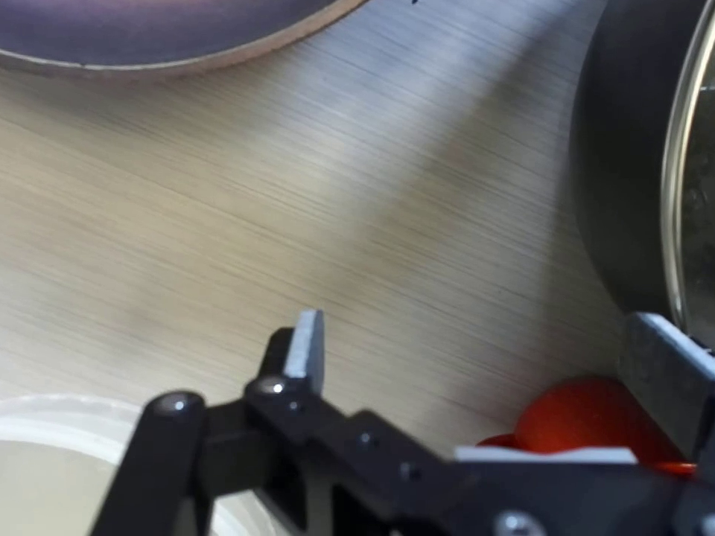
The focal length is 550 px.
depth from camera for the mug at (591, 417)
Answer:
Around 9.6 in
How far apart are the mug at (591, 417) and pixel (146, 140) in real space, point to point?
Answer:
Around 9.3 in
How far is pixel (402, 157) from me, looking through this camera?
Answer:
Around 9.7 in
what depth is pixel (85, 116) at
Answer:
Around 9.7 in
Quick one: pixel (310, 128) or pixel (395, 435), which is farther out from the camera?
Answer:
Pixel (310, 128)
